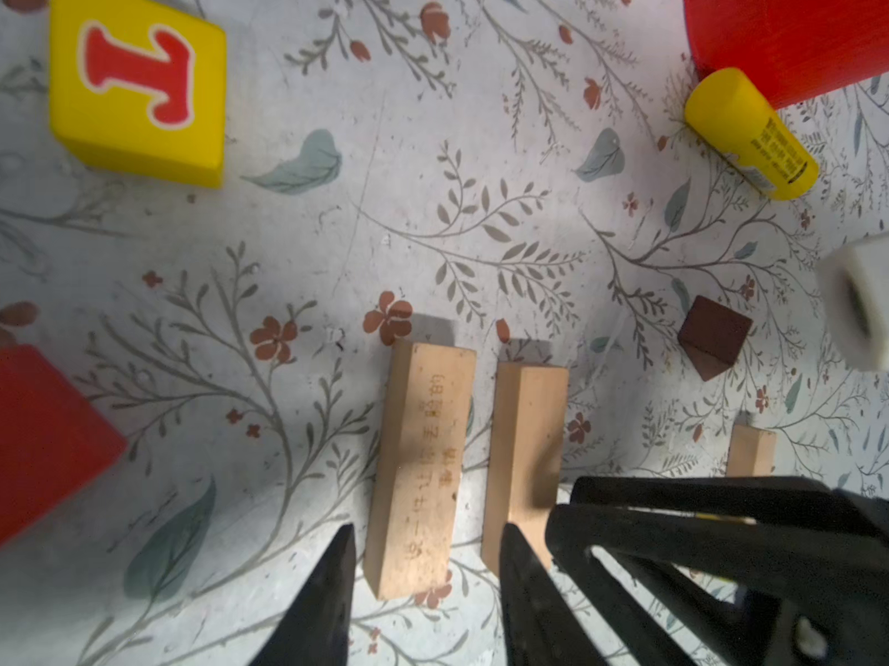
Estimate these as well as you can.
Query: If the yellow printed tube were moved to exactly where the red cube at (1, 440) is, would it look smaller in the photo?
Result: no
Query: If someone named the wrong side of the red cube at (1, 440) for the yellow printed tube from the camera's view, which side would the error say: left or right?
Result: left
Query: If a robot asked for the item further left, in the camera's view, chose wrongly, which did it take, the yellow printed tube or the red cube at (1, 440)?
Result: the yellow printed tube
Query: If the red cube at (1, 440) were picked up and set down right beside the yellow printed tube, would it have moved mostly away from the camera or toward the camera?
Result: away from the camera
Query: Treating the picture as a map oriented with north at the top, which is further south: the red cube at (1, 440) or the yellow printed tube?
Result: the red cube
